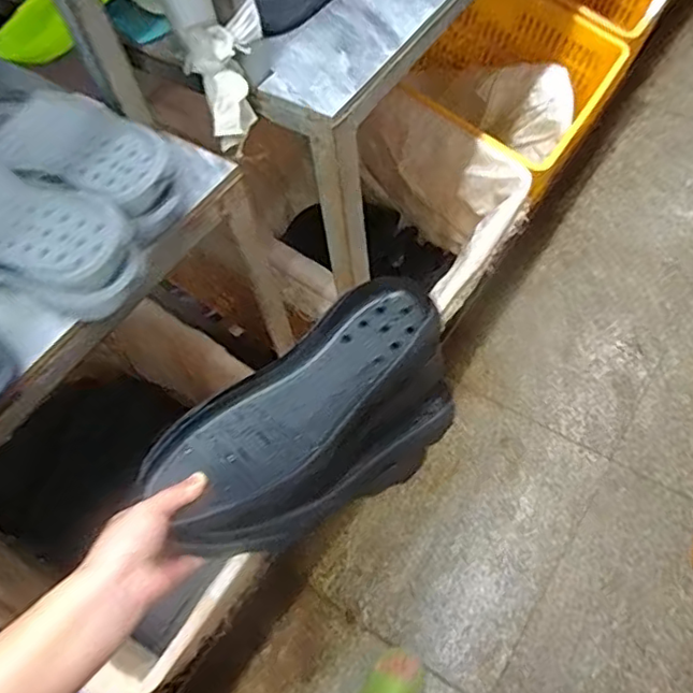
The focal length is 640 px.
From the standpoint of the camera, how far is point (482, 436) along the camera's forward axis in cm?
149.5

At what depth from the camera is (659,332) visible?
161.1 centimetres

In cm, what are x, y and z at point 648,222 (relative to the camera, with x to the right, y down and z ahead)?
(88.5, -35.9, 184.8)

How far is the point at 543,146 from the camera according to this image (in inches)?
60.66

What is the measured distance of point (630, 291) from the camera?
170.4cm

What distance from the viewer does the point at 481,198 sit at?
1.328m

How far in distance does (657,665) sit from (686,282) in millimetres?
1011

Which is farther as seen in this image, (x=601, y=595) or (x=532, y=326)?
(x=532, y=326)

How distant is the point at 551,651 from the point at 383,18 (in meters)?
1.144

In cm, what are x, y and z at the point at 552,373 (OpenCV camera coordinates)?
(51.7, 6.9, 156.5)

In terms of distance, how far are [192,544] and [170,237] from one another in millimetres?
303

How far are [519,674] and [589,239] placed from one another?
1208 mm

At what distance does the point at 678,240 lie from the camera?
5.883ft

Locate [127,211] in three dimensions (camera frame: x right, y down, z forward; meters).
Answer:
(-0.190, -0.117, 0.592)

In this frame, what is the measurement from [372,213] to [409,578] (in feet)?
2.809

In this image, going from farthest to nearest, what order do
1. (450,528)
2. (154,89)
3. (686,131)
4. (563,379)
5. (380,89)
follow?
(686,131) > (563,379) > (450,528) > (154,89) > (380,89)

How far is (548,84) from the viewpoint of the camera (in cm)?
149.4

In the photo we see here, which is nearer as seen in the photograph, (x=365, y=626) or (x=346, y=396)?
(x=346, y=396)

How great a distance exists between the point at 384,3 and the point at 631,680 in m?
1.233

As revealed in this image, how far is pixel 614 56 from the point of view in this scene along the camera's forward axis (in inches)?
57.12

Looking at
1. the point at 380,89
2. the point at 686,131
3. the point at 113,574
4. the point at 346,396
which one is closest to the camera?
the point at 113,574

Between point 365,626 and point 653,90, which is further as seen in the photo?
point 653,90

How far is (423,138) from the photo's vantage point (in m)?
1.345
